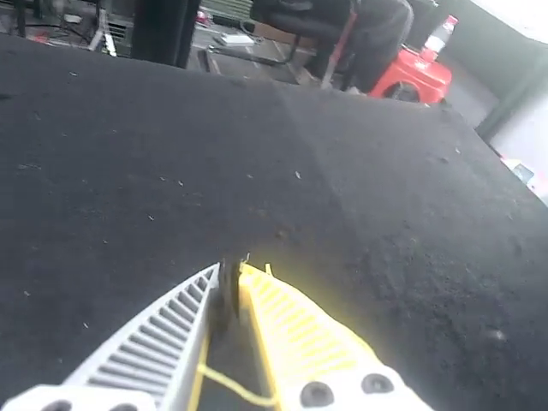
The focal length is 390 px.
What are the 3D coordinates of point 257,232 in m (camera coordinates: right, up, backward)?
(-0.005, -0.022, -0.268)

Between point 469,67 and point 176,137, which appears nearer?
point 176,137

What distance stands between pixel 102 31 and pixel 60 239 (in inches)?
49.06

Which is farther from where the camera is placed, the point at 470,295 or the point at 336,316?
the point at 470,295

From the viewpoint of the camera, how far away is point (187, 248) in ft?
0.788

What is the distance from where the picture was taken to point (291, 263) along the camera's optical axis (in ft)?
0.855

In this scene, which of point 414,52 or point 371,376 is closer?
point 371,376

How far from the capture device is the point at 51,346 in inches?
7.12

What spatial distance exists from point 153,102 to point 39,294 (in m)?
0.185

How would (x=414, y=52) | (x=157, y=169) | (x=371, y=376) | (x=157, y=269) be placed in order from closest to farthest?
(x=371, y=376)
(x=157, y=269)
(x=157, y=169)
(x=414, y=52)

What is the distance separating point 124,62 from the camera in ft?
1.148

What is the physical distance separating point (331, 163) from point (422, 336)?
161 millimetres

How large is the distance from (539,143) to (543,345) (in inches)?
68.12

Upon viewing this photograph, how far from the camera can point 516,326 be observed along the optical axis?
0.306 m

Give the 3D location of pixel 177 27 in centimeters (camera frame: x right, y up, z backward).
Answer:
(-22.4, 44.5, -100.1)

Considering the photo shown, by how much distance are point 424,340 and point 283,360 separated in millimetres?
213

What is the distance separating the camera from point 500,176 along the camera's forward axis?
0.451 metres

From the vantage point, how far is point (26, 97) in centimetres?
28.1

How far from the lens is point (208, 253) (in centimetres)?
24.3

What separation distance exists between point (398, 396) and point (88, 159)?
0.800ft

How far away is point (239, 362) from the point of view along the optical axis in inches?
8.01

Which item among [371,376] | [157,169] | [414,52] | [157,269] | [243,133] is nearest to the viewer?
[371,376]

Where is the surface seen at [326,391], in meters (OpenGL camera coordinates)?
(0.012, -0.038, -0.077)
